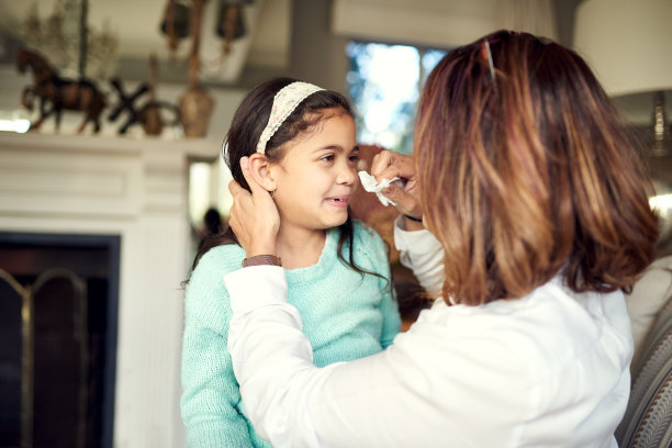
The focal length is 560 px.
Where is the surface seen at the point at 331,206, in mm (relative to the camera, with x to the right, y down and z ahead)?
(-10, -34, 1111)

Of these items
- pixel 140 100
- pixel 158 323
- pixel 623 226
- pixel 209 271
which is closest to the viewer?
pixel 623 226

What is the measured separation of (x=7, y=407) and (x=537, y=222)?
2271 mm

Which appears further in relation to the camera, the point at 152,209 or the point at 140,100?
the point at 140,100

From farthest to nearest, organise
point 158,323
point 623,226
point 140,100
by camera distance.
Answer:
point 140,100, point 158,323, point 623,226

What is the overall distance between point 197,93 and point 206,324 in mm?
1472

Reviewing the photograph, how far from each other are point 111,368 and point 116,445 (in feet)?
0.94

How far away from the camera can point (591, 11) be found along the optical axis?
2.12 meters

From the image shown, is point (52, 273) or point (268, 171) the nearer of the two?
point (268, 171)

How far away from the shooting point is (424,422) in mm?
653

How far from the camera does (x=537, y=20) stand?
3.15m

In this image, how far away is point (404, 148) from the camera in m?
3.18

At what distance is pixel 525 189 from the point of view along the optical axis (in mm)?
647

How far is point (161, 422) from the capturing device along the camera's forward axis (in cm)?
215

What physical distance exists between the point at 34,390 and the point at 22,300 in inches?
14.0

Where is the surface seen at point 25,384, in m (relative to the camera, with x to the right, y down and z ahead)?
(-1.20, 0.62, 2.18)

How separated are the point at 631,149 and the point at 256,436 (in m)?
0.80

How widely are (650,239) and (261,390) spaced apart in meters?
0.53

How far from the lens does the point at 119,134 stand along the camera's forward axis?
93.7 inches

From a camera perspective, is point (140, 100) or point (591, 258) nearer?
point (591, 258)

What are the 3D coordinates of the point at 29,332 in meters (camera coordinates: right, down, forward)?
(-1.20, 0.42, 2.20)

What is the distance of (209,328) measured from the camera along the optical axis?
41.4 inches

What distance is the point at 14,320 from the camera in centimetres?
222
